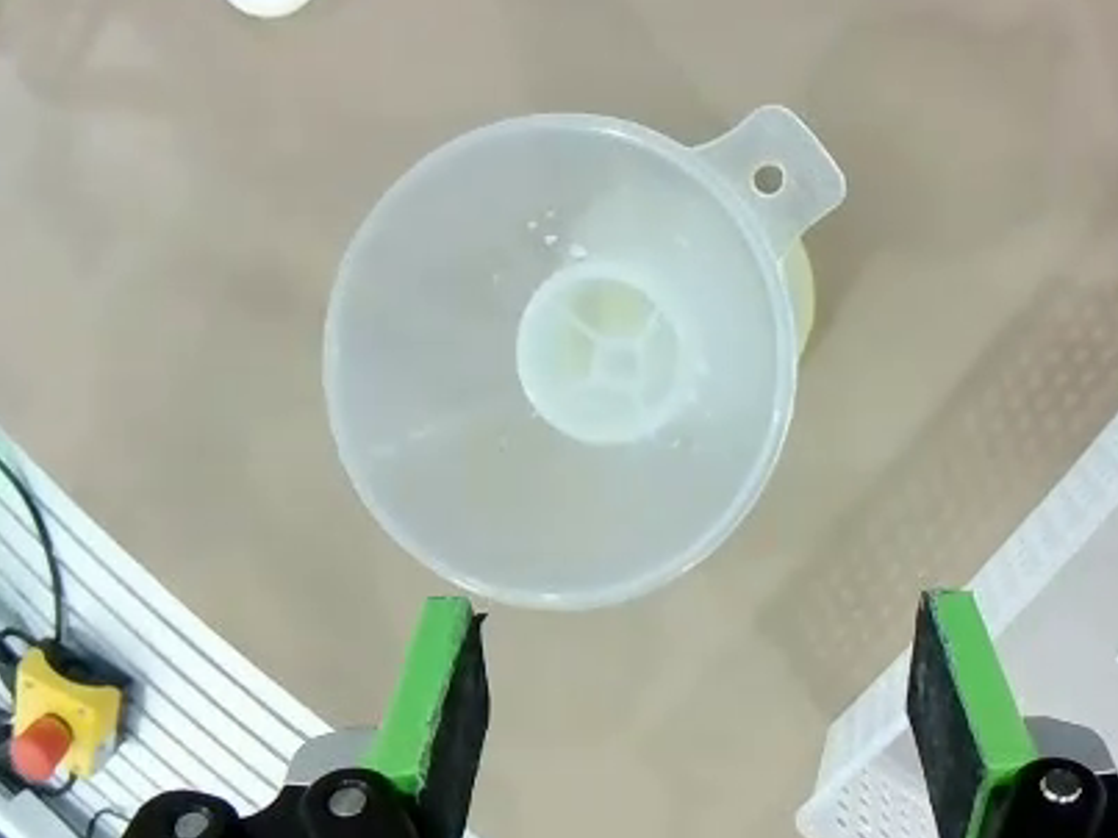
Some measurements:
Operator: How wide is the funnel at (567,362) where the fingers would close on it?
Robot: Roughly 0.097 metres
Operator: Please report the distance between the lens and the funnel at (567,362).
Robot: Roughly 0.251 metres
